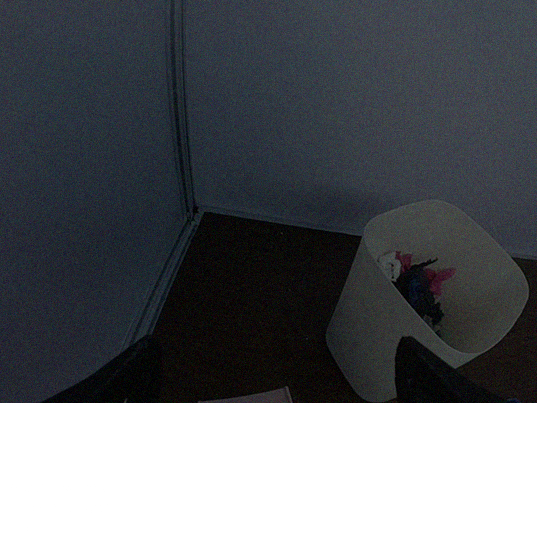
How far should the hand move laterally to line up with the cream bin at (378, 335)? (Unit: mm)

right by 118 mm

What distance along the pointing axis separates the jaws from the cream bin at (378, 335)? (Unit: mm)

146 mm

